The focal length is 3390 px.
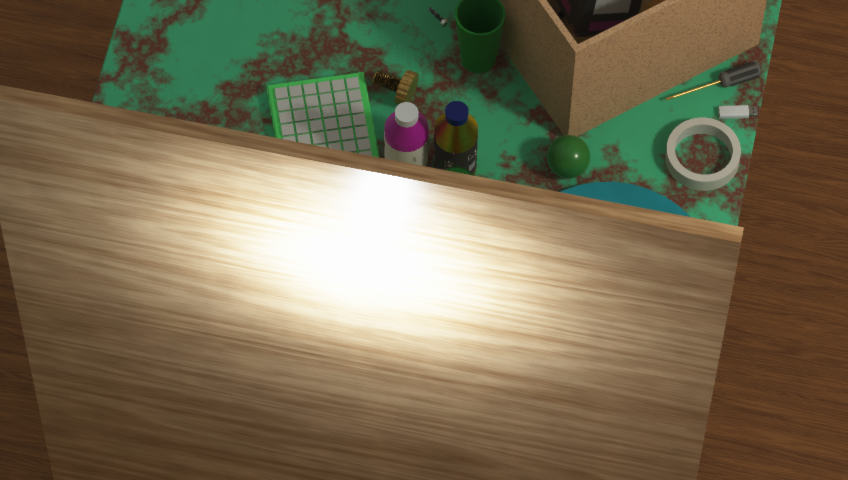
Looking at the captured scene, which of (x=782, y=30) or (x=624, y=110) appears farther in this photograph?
(x=782, y=30)

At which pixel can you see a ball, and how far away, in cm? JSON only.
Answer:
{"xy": [568, 156], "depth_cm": 437.9}

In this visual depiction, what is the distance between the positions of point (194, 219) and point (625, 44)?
0.654 metres

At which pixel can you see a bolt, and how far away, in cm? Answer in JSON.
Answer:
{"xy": [398, 85], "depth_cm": 445.5}

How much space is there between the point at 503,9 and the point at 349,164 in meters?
0.665

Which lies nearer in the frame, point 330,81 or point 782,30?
point 330,81

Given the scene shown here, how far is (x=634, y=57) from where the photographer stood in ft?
14.304

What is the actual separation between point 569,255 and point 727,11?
644 mm

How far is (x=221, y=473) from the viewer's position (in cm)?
463.0

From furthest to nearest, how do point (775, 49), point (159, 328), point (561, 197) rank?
point (775, 49)
point (159, 328)
point (561, 197)

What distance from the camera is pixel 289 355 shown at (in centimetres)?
426.6

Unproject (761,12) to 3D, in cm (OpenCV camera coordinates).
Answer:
(44.4, -29.9, 445.4)

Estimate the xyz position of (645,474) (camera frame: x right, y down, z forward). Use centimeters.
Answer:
(28.4, 30.1, 434.5)

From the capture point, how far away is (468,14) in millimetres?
4457

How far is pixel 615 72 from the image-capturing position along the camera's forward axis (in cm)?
436.5

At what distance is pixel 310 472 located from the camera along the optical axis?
4.564 m

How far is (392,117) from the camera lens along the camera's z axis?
4.344 meters

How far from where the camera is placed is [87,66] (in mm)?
5480

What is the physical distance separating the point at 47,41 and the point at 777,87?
3.892 ft
